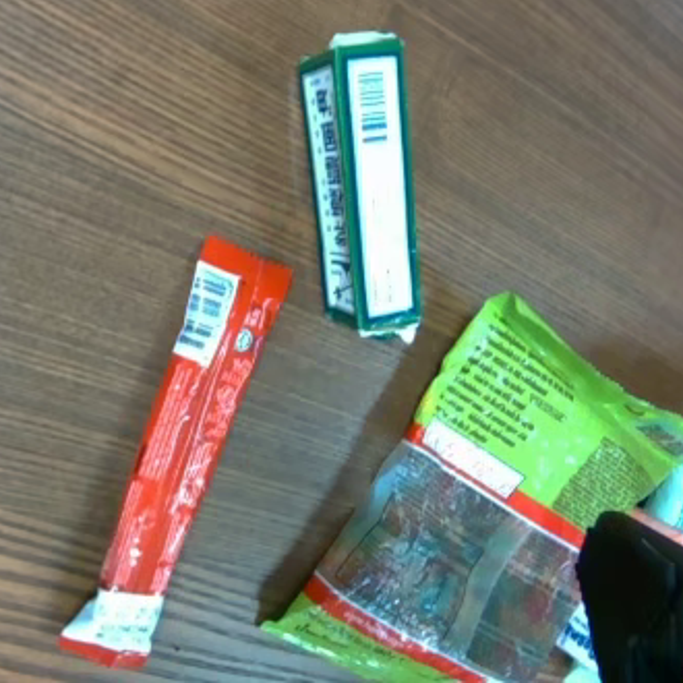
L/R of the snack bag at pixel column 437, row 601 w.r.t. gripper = right
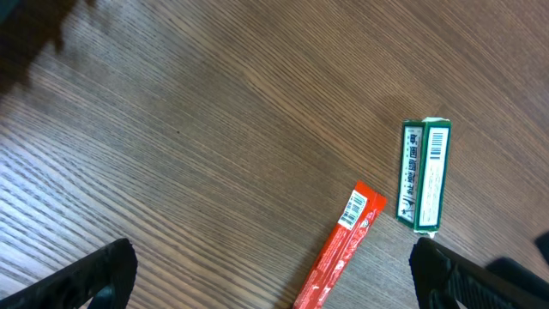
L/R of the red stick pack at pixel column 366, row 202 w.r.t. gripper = right
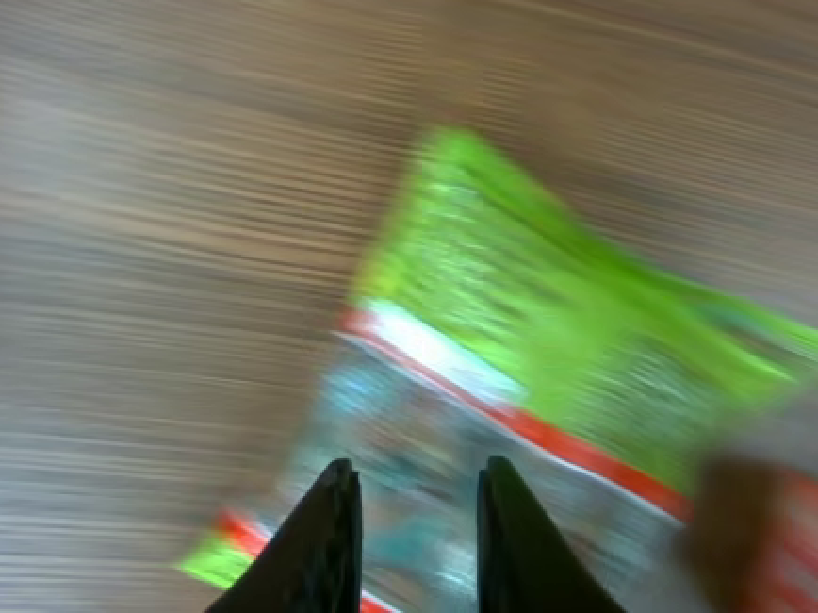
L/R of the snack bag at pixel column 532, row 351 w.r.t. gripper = right
